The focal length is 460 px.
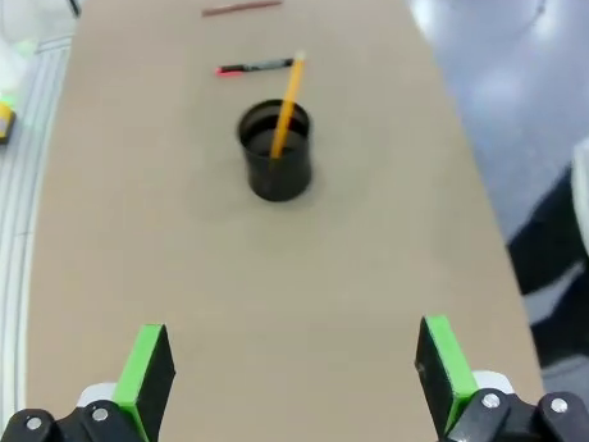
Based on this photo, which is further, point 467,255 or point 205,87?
point 205,87

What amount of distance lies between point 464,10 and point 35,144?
6.855 feet

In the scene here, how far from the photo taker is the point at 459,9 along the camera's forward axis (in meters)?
2.090

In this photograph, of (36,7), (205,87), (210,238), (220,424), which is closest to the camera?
(220,424)

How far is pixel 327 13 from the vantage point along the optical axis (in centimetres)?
71.8

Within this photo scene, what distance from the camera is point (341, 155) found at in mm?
593

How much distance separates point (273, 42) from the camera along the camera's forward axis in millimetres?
693

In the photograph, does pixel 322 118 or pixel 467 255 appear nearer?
pixel 467 255

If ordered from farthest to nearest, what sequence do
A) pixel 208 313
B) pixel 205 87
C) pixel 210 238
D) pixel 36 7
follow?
pixel 36 7, pixel 205 87, pixel 210 238, pixel 208 313

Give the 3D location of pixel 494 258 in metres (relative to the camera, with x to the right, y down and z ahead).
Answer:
(0.239, 0.046, 0.519)

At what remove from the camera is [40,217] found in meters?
0.577

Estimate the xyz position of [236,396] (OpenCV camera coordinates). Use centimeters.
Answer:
(-6.1, 18.7, 47.0)

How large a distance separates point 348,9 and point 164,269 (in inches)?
20.22

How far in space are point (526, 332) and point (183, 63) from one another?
2.013 ft

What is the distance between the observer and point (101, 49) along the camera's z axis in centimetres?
71.7

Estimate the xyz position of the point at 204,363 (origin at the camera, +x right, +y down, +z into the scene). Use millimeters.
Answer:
(-98, 156, 487)

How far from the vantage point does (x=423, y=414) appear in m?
0.450

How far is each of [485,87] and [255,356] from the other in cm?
177.4

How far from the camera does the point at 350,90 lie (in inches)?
25.21

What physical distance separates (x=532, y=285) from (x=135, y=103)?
0.910 m

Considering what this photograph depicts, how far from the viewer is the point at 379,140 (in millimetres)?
600

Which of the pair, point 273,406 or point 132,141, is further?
point 132,141

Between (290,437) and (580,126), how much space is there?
75.01 inches
